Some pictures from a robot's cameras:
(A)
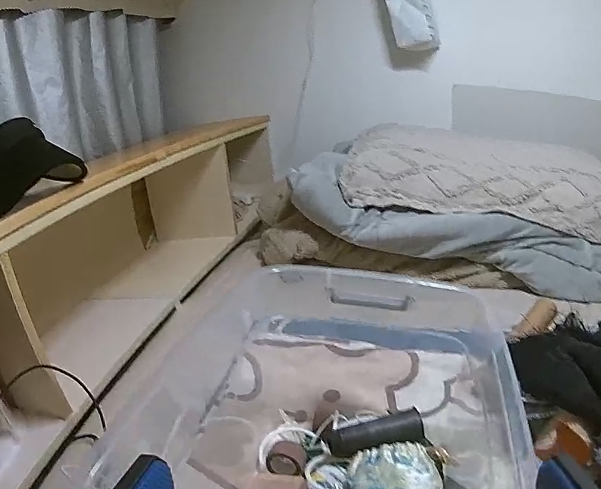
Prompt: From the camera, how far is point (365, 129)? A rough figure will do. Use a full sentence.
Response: From where the picture was taken, point (365, 129) is about 52 inches away.

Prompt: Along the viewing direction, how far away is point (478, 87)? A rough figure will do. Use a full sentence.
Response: The depth of point (478, 87) is 46 inches.

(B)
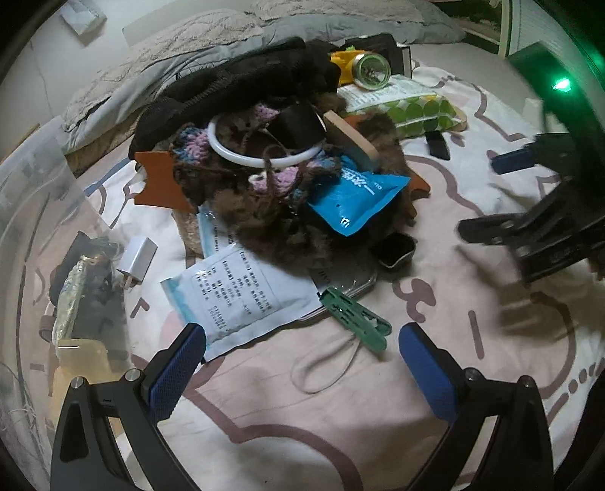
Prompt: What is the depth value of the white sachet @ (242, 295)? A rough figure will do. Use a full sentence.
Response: From the lens, the white sachet @ (242, 295) is about 6 inches away.

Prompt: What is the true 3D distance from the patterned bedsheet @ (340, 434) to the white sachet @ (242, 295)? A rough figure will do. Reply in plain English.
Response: Straight-line distance, the patterned bedsheet @ (340, 434) to the white sachet @ (242, 295): 4 inches.

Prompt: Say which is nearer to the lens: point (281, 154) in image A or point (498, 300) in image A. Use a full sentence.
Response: For point (281, 154) in image A versus point (498, 300) in image A, closer to the camera is point (498, 300) in image A.

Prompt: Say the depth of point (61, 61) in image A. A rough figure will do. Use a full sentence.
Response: Along the camera's viewing axis, point (61, 61) in image A is 34 inches out.

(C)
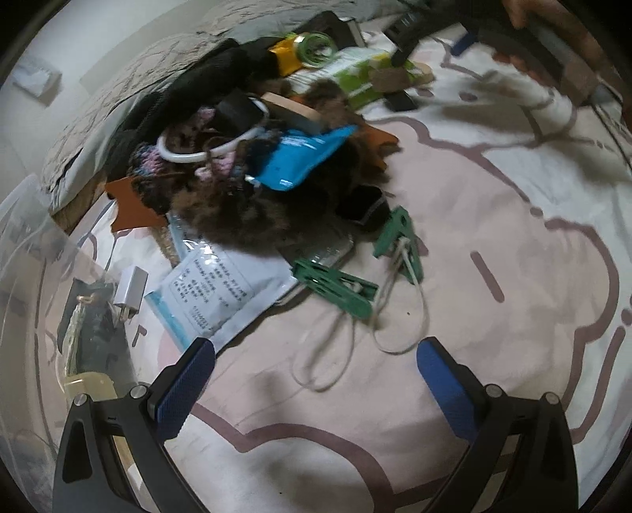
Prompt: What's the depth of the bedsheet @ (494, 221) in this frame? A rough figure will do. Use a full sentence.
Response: The distance from the camera to the bedsheet @ (494, 221) comes out to 5 inches.

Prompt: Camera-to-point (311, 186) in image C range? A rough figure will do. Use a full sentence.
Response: From where the picture was taken, point (311, 186) in image C is about 5 inches away.

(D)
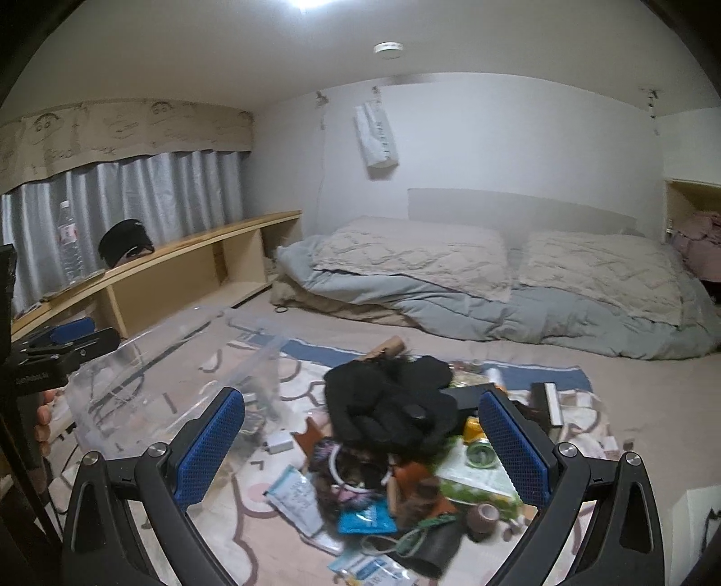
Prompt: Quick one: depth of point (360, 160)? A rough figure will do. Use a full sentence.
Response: From where the picture was taken, point (360, 160) is about 46 inches away.

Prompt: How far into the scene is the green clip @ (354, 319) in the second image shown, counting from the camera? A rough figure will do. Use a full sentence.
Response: From where the picture was taken, the green clip @ (354, 319) in the second image shown is about 5 inches away.

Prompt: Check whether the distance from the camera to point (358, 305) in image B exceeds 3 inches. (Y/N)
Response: Y

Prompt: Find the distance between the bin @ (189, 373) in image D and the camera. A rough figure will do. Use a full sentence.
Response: The z-distance from the camera to the bin @ (189, 373) in image D is 24 inches.

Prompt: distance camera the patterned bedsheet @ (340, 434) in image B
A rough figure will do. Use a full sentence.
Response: Looking through the camera, the patterned bedsheet @ (340, 434) in image B is about 5 inches away.

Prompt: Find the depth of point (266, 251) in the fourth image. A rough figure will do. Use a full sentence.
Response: The depth at point (266, 251) in the fourth image is 61 inches.

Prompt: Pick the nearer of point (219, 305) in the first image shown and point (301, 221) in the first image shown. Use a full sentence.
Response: Of point (219, 305) in the first image shown and point (301, 221) in the first image shown, the camera is closer to point (219, 305) in the first image shown.

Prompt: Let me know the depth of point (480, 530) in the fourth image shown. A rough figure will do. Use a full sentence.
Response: From the lens, point (480, 530) in the fourth image shown is about 10 inches away.

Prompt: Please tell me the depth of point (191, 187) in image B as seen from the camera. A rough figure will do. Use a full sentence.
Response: Relative to the camera, point (191, 187) in image B sits at a depth of 5 inches.

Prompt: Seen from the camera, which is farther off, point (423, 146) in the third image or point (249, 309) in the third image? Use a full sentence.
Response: Of the pair point (423, 146) in the third image and point (249, 309) in the third image, the one farther out is point (423, 146) in the third image.

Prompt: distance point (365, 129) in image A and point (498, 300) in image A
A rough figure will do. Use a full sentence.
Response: The vector from point (365, 129) in image A to point (498, 300) in image A has a length of 28 inches.

